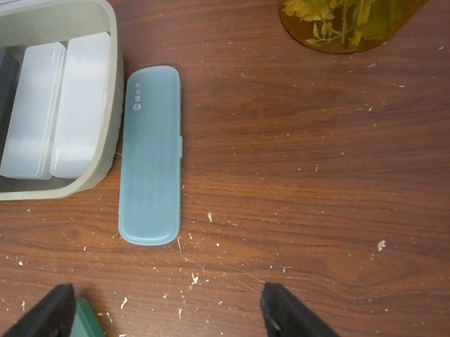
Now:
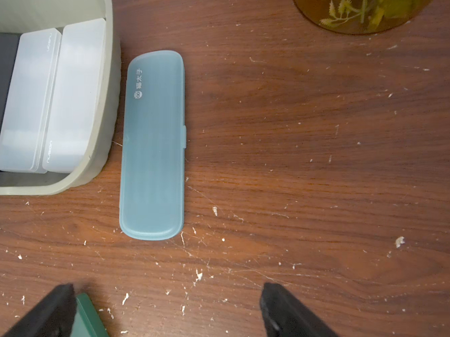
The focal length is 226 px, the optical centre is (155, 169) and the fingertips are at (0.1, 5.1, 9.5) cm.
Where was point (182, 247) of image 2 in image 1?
[178, 252]
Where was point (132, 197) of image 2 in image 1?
[130, 203]
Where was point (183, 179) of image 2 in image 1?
[180, 186]
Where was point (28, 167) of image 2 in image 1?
[33, 174]
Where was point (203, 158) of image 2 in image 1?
[198, 167]
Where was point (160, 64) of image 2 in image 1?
[158, 78]
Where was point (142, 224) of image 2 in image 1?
[140, 230]
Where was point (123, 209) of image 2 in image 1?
[122, 215]
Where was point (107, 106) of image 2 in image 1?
[113, 114]
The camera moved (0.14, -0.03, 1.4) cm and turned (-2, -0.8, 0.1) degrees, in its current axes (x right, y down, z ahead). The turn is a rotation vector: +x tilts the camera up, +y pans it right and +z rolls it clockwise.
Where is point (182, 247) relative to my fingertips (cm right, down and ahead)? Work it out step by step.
Same point in image 1: (178, 252)
Lens distortion: small
Without the rotation = (178, 252) rotated by (2, 0.8, -0.1) degrees = (181, 243)
Shift in y = 243 - 247 = -4 px, too small to triangulate
Estimated depth ≈ 25.5 cm
Right of the camera ≈ 3.0 cm
Down from the camera ≈ 8.2 cm
From the fingertips = (right, down, depth) - fingertips = (3.0, 8.2, 25.5) - (0.1, 5.1, 9.5) = (2.9, 3.1, 16.0) cm
Would the fingertips close on that exact spot? no
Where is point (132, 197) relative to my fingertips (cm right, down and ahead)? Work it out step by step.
Same point in image 1: (130, 203)
Lens distortion: small
Without the rotation = (130, 203) rotated by (2, 0.8, -0.1) degrees = (133, 195)
Shift in y = 195 - 197 = -2 px, too small to triangulate
Estimated depth ≈ 25.8 cm
Right of the camera ≈ -2.7 cm
Down from the camera ≈ 2.9 cm
From the fingertips = (right, down, depth) - fingertips = (-2.7, 2.9, 25.8) - (0.1, 5.1, 9.5) = (-2.8, -2.2, 16.3) cm
Would the fingertips close on that exact spot? no
